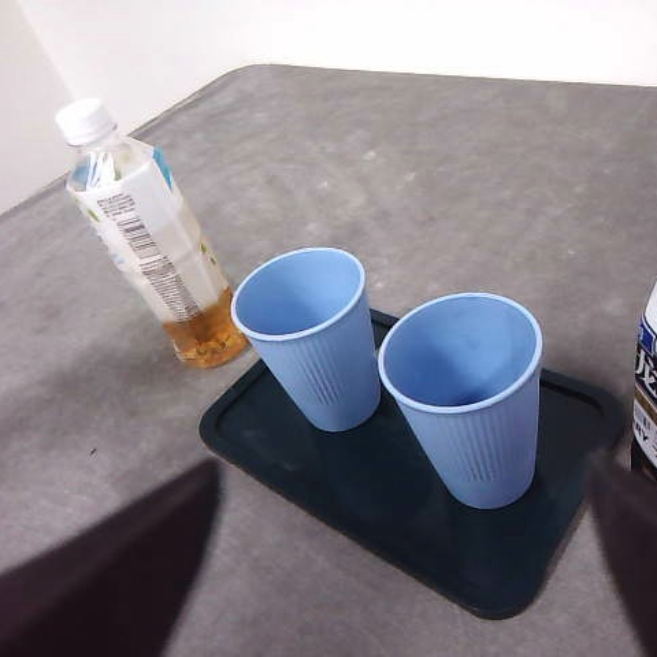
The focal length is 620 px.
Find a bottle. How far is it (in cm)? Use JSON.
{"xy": [121, 184], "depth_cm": 38.3}
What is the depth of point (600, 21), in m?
0.657
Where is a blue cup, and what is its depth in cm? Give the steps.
Pixel: (300, 307)
Opposite edges: (292, 253), (316, 426)
Apparent span = sqrt((316 - 292)^2 + (426 - 253)^2) = 175 px
True span ≈ 11.7 cm
Depth = focal length * true span / apparent span = 620 * 11.7 / 175 = 41.5 cm
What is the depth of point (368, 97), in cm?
81.3
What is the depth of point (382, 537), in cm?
35.8
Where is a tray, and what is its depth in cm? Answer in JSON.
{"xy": [367, 479], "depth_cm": 38.9}
